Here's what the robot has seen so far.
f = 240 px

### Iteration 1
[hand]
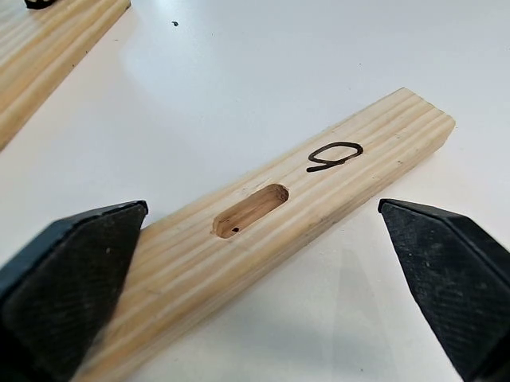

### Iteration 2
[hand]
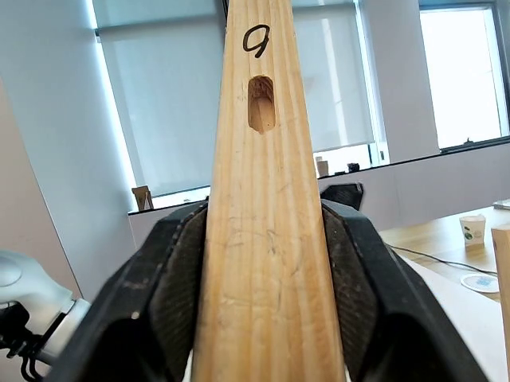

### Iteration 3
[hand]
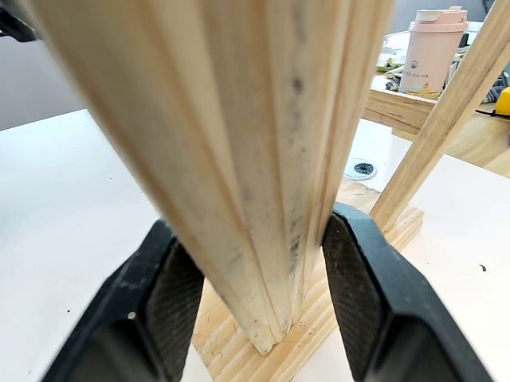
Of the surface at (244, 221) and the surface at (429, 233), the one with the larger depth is the surface at (429, 233).
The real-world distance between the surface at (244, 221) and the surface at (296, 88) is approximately 1.2 inches.
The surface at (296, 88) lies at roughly 1.7 inches from the camera.
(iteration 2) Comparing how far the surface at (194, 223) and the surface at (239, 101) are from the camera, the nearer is the surface at (194, 223).
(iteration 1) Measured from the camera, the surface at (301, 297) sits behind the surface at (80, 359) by 1.6 inches.
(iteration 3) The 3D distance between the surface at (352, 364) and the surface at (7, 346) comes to 11.4 inches.
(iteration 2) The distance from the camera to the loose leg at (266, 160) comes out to 3.4 inches.
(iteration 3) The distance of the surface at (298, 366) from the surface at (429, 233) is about 7.0 inches.
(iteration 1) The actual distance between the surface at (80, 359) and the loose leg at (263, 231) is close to 2.6 inches.
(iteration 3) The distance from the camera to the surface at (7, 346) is 8.0 inches.
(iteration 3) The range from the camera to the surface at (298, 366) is 6.0 inches.
